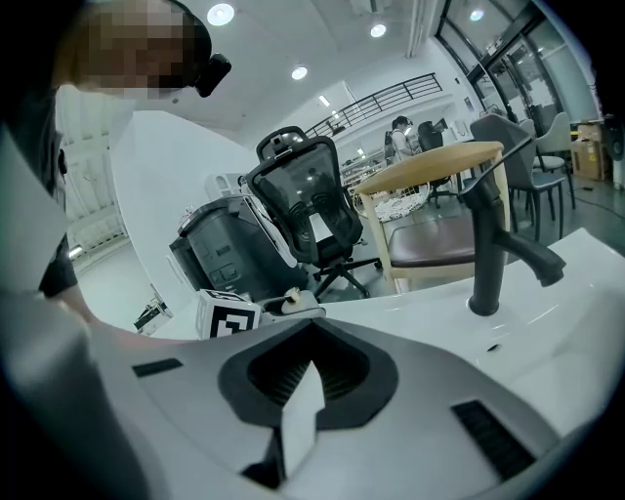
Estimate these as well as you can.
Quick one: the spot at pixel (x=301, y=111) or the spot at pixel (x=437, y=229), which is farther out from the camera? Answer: the spot at pixel (x=301, y=111)
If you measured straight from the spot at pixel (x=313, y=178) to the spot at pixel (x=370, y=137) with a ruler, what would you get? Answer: 524.3 centimeters
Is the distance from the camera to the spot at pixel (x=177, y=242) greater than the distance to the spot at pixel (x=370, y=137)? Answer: no
